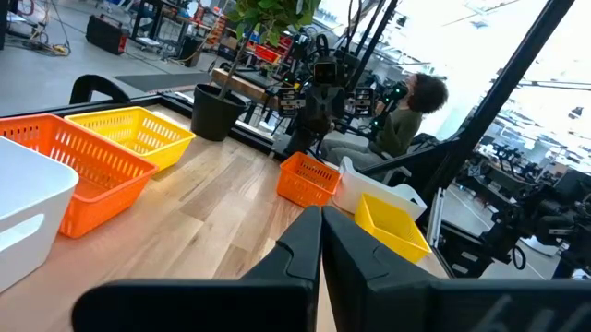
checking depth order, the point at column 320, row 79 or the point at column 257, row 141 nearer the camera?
point at column 320, row 79
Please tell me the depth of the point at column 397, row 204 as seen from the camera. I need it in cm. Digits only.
63.5
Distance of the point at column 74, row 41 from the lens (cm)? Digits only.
362.2
